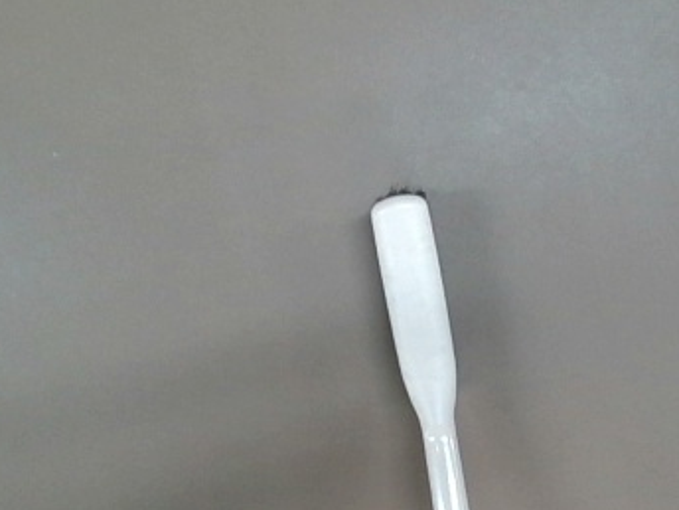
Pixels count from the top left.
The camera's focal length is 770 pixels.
Input: Tell me the distance between the spot at (180, 509) and the spot at (500, 400). I need it in millimeters. Answer in a sentence.
Output: The distance separating the spot at (180, 509) and the spot at (500, 400) is roughly 258 mm.
Input: Tell me the distance between the spot at (14, 34) and the spot at (77, 58). I need it in millimeters. Answer in a sentence.
Output: The distance separating the spot at (14, 34) and the spot at (77, 58) is roughly 45 mm.
Input: Tell me the distance between the spot at (113, 115) and the spot at (516, 12). I need it in millimeters. Answer in a sentence.
Output: The distance separating the spot at (113, 115) and the spot at (516, 12) is roughly 286 mm.
Input: Please tell me the depth of the spot at (500, 400) as seen from the camera. I need it in millimeters. Answer in a sentence.
Output: The camera sees the spot at (500, 400) at a depth of 547 mm.
Input: Can you tell how far the spot at (516, 12) is from the camera? I need it in millimeters. Answer in a sentence.
Output: From the viewpoint of this photo, the spot at (516, 12) is 520 mm away.
